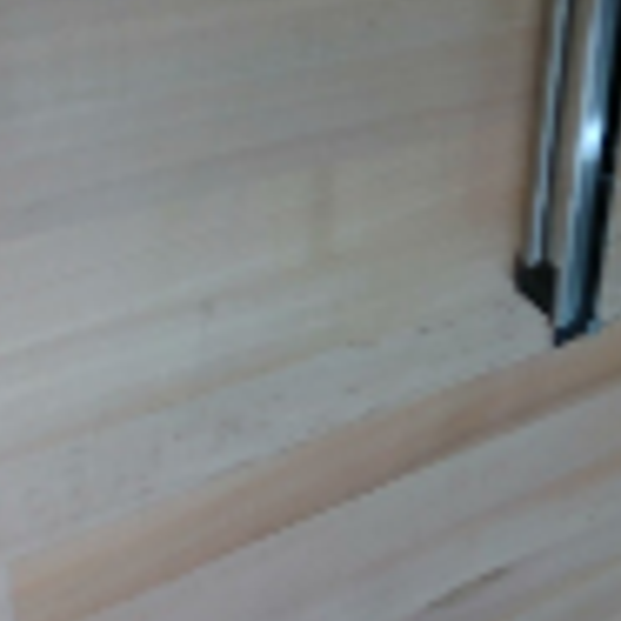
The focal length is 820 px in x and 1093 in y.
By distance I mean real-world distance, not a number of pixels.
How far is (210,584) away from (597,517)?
27.1 centimetres

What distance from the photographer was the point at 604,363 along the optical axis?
50.8 cm

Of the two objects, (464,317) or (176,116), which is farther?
(464,317)

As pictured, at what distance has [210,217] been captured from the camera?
0.367 meters

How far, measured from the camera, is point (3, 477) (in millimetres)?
361

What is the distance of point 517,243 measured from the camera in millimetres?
449

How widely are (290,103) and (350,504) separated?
174 millimetres

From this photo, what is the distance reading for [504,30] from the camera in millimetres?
406

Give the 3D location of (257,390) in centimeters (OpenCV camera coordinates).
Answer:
(-2.6, 2.9, 40.5)

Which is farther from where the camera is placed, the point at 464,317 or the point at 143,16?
the point at 464,317

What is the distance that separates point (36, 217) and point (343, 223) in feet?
0.466

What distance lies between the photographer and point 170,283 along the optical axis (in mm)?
368

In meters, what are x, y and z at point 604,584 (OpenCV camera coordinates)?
(0.203, 0.141, 0.576)

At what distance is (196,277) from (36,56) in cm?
9.9

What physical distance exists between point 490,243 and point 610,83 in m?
0.085

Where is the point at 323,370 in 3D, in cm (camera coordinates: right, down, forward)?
(0.7, 2.3, 41.9)

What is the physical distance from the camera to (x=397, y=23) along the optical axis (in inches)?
14.93

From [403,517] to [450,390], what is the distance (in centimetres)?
6.2

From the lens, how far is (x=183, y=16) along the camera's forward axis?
336 mm

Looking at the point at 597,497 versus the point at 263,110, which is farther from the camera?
the point at 597,497

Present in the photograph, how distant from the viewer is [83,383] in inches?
14.32
